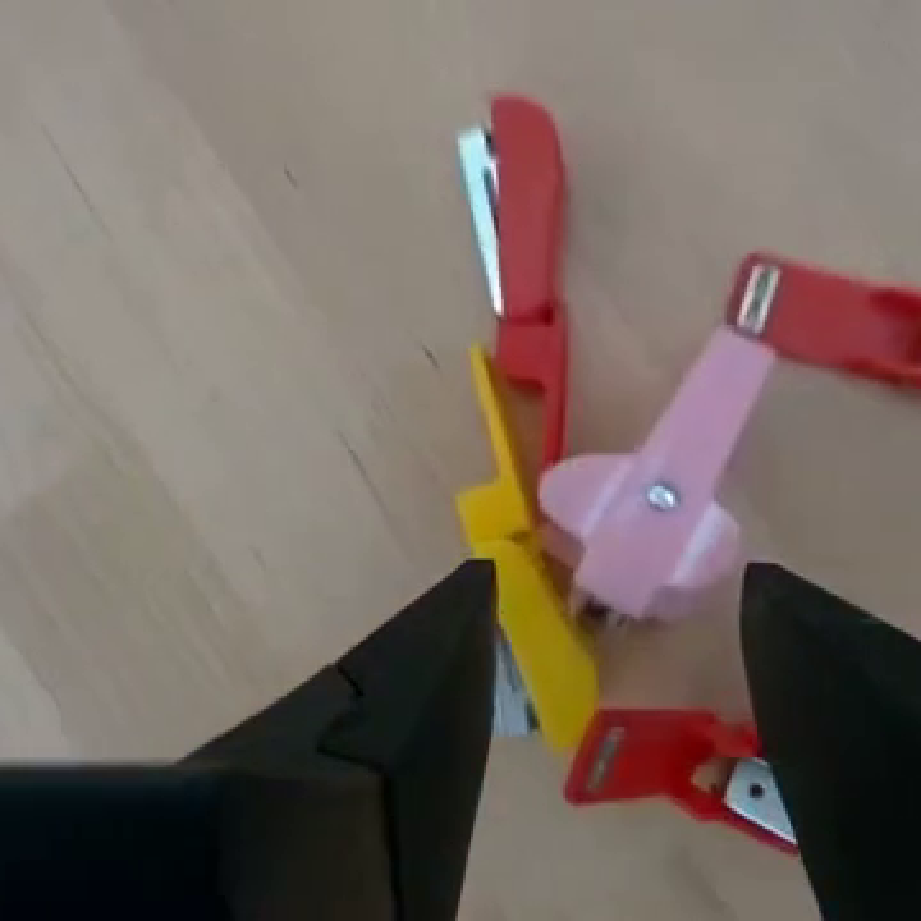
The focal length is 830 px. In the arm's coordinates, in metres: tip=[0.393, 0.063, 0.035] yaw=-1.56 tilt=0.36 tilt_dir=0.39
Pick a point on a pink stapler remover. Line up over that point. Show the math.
Pink stapler remover: pixel (653, 507)
Spot straight below the gripper: (632, 591)
Gap right in the picture ≈ 0.003 m
Gap up in the picture ≈ 0.011 m
Picture right, in the arm's axes = (cos(yaw), sin(yaw)) = (cos(-1.56), sin(-1.56)) = (0.011, -1.000)
Picture up, in the arm's axes = (-sin(yaw), cos(yaw)) = (1.000, 0.011)
Move = gap right × picture right + gap up × picture up = 0.003 × (0.011, -1.000) + 0.011 × (1.000, 0.011) = (0.011, -0.003) m
Target = tip + move = (0.393, 0.063) + (0.011, -0.003) = (0.404, 0.060) m
Length of the move = √(0.011² + (-0.003)²) = 0.011 m
Lined up already (within 0.02 m)? 0.011 < 0.02, so yes
